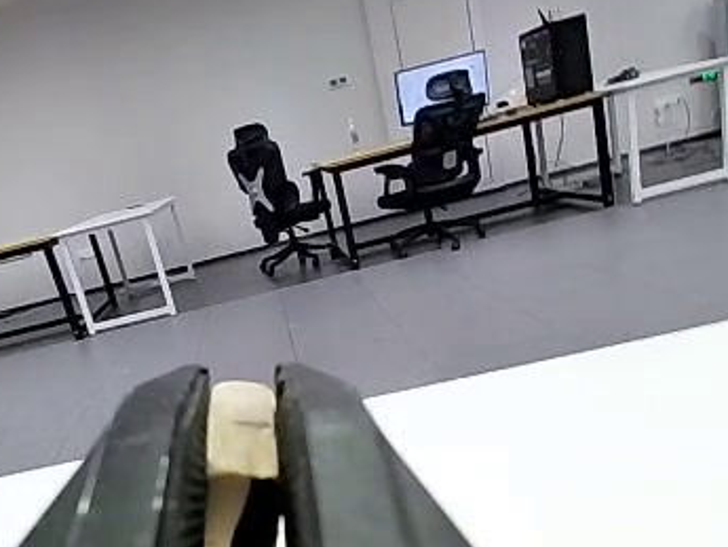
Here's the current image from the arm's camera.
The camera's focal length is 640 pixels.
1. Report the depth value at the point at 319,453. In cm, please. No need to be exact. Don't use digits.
Seven centimetres
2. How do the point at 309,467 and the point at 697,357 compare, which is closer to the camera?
The point at 309,467
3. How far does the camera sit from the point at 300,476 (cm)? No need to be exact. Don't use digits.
Seven centimetres
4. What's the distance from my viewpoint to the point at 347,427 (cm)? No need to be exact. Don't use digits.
Eight centimetres
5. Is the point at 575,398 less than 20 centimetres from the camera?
Nope
